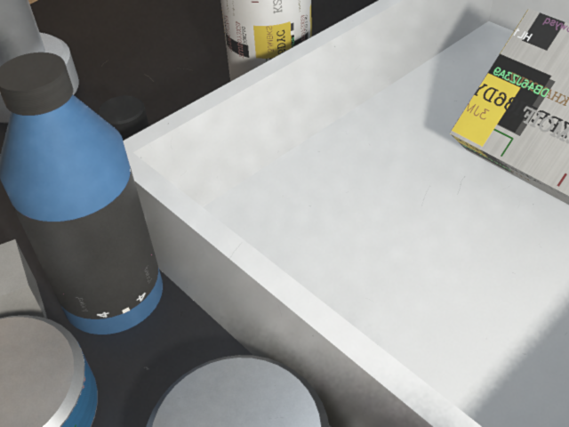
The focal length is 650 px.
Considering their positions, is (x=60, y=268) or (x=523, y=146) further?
(x=523, y=146)

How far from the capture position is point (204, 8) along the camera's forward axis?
64.1 centimetres

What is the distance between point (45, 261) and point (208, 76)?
267 mm

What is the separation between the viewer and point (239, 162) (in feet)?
1.459

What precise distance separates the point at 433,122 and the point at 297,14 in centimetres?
13.1

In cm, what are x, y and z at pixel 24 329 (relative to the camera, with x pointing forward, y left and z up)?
(33.8, 13.4, -6.0)

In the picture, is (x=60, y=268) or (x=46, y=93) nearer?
(x=46, y=93)

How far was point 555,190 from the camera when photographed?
0.403 meters

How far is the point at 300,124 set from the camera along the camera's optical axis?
472mm

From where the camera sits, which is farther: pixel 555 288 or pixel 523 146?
pixel 523 146

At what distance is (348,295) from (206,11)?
0.370 meters

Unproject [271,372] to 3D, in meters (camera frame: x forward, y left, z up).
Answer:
(0.314, 0.006, -0.076)

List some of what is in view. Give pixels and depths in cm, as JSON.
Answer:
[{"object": "bottle", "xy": [76, 198], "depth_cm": 30.2}]

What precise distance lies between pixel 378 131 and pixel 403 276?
140 mm

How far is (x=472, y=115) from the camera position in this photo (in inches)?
16.97

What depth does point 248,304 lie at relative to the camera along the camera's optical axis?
1.071 feet

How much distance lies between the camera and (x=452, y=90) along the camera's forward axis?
1.717 ft

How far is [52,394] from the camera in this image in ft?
1.020
